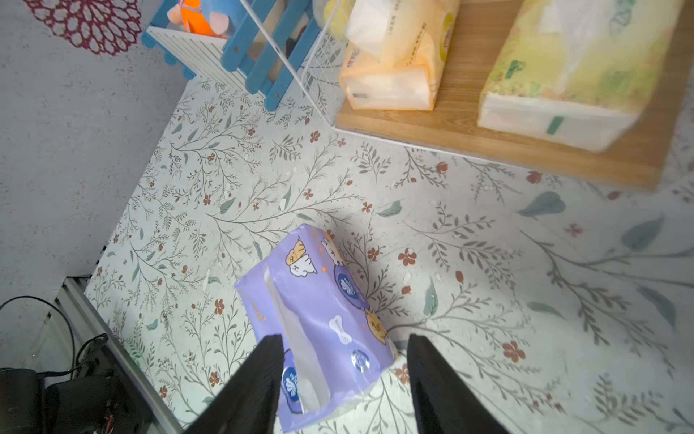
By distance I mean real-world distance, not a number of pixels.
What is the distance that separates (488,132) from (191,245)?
42.8 centimetres

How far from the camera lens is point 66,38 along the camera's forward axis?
1.465 feet

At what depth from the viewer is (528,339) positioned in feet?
0.62

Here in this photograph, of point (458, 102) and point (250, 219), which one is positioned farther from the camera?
point (250, 219)

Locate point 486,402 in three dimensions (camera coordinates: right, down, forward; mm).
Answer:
(112, 138, 190)

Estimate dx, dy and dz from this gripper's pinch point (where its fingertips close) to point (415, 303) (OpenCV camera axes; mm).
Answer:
(67, 30, 134)

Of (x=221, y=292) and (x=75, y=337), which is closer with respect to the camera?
(x=221, y=292)

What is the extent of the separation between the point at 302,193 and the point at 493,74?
0.756 feet

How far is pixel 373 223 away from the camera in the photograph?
0.882 feet

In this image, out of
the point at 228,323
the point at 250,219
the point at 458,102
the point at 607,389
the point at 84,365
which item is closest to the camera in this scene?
the point at 607,389

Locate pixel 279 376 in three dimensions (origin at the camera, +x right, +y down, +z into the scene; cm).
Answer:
(-2.6, 6.1, 9.7)

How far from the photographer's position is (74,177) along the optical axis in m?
0.50

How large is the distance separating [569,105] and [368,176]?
177 millimetres

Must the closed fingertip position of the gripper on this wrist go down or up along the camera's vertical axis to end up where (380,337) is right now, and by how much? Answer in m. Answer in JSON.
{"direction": "down", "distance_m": 0.046}

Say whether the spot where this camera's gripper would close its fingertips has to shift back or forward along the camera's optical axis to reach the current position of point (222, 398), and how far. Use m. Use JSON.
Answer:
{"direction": "back", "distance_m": 0.031}

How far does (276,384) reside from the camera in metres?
0.09

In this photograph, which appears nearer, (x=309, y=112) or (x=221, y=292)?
(x=221, y=292)

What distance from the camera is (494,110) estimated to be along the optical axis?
20.8 cm

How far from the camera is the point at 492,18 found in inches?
10.36

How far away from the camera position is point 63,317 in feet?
1.56

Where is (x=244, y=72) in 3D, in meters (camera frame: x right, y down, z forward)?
(-0.137, -0.181, 0.335)

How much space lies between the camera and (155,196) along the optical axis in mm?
467

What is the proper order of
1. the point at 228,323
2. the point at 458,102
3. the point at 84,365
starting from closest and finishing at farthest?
1. the point at 458,102
2. the point at 228,323
3. the point at 84,365

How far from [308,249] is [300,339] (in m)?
0.07

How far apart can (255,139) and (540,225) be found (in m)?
0.38

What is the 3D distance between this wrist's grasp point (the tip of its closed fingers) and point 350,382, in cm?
11.5

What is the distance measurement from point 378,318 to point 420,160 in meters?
0.16
